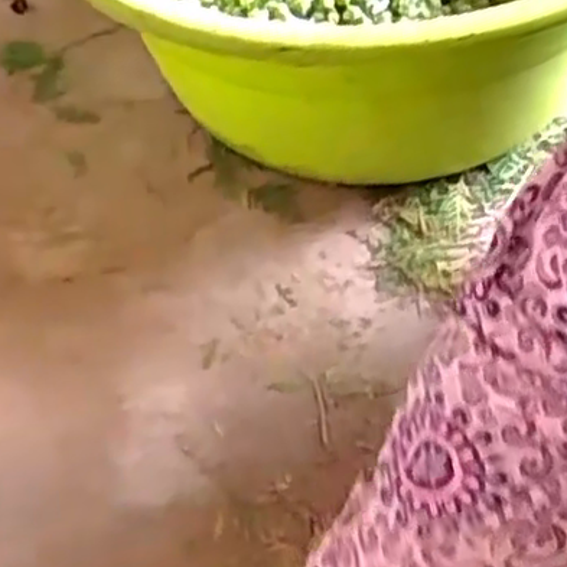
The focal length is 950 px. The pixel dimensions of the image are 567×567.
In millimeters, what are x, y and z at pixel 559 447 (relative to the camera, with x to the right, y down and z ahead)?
(93, 55, 320)

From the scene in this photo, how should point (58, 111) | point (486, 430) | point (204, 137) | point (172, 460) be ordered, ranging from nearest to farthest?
1. point (486, 430)
2. point (172, 460)
3. point (204, 137)
4. point (58, 111)

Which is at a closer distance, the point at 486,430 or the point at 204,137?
the point at 486,430

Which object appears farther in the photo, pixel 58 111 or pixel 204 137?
pixel 58 111

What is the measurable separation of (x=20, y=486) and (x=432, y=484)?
329 mm

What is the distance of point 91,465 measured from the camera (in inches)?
23.14

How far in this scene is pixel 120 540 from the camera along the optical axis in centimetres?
55.7

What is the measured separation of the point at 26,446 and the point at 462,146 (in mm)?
349

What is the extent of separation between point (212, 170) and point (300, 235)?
0.293 feet

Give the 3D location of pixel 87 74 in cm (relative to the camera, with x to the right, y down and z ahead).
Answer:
(-16.8, -18.0, 81.0)

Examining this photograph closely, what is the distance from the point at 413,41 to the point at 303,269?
0.677 feet

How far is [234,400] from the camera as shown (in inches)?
23.76

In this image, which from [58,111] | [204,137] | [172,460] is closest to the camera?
[172,460]

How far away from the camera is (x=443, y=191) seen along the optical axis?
2.233ft

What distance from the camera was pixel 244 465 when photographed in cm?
57.9

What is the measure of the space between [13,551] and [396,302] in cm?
27.6

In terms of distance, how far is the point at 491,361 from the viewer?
31.3cm

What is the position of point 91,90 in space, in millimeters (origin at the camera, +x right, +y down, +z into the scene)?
(-163, -165, 803)

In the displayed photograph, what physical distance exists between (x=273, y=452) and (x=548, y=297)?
30.8 centimetres

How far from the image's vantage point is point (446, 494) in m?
0.33

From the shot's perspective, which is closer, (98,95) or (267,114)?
(267,114)

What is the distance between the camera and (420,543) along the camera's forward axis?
33.2 centimetres

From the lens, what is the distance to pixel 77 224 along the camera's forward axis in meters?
0.71
